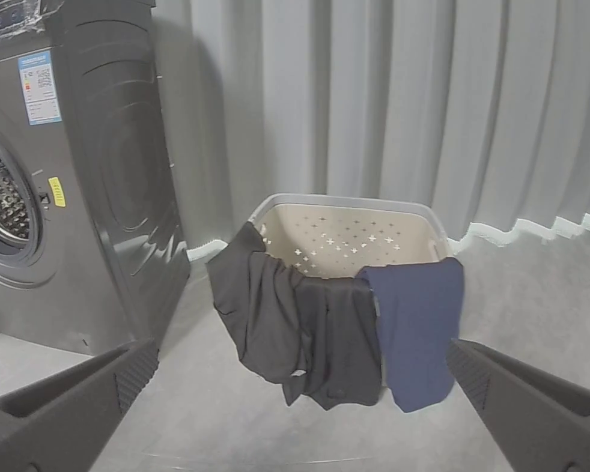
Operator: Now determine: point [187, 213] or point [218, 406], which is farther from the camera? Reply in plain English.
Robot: My answer is point [187, 213].
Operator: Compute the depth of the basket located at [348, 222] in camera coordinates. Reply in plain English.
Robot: Looks like 72.5 centimetres.
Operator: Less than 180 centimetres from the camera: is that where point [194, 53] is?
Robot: yes
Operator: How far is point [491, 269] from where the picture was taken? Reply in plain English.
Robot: That's 98.4 centimetres.
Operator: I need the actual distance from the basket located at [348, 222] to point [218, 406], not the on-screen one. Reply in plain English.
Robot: About 50.5 centimetres, straight-line.
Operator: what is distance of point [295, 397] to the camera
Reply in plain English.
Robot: Point [295, 397] sits about 58.0 centimetres away.
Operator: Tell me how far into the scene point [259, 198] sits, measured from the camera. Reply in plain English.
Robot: About 112.4 centimetres.
